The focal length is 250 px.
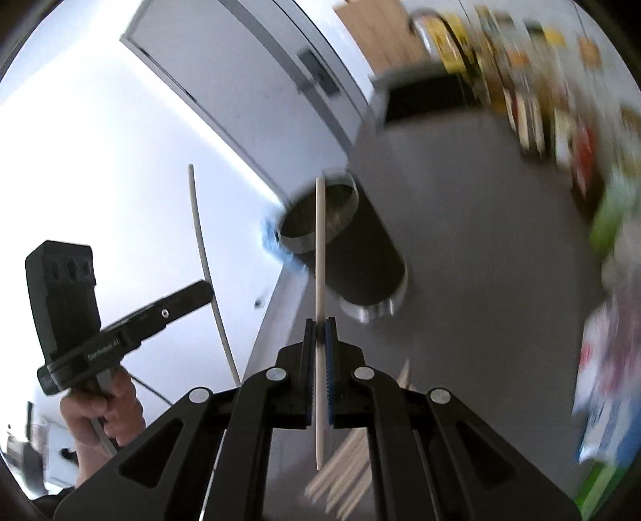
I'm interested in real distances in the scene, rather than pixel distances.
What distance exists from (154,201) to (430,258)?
53.09 inches

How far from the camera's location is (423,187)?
0.403m

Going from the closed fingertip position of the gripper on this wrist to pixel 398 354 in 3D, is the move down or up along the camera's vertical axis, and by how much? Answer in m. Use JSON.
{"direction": "down", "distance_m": 0.072}

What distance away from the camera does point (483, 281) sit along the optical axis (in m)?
0.261

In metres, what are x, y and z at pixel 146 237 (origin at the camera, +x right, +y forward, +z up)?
(-0.907, 1.069, 0.152)

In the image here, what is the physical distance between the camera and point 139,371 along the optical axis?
0.973m

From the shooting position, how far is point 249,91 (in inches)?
41.41

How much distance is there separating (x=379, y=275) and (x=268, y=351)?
1456 millimetres

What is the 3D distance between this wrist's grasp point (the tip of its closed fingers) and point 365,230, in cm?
14.5

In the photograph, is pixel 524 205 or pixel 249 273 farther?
pixel 249 273

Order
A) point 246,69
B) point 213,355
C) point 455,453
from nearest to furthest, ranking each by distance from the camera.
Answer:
point 455,453, point 246,69, point 213,355

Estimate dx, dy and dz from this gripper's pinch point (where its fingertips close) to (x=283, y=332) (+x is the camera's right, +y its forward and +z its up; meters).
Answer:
(-0.227, 1.455, -0.405)

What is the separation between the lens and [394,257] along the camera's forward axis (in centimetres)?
30.3

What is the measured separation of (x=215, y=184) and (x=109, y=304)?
0.959 metres

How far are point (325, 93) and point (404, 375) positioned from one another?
1218mm

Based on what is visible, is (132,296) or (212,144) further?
(212,144)

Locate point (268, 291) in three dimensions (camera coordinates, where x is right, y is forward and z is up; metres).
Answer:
(-0.358, 1.748, -0.183)

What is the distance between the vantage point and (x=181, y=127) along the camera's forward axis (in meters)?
1.172

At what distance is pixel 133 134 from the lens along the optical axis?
0.932 m

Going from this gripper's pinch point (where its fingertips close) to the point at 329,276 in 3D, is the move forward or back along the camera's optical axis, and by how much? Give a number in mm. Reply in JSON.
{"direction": "forward", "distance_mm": 136}

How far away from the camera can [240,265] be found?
1.573m

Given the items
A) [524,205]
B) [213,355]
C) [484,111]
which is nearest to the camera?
[524,205]

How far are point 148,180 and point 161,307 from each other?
1.317m

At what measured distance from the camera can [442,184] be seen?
0.379m

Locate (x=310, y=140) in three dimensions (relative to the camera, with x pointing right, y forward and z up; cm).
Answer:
(-4.1, 128.7, 72.2)

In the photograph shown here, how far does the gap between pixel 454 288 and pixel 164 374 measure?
4.687 ft

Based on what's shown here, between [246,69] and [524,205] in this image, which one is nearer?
[524,205]
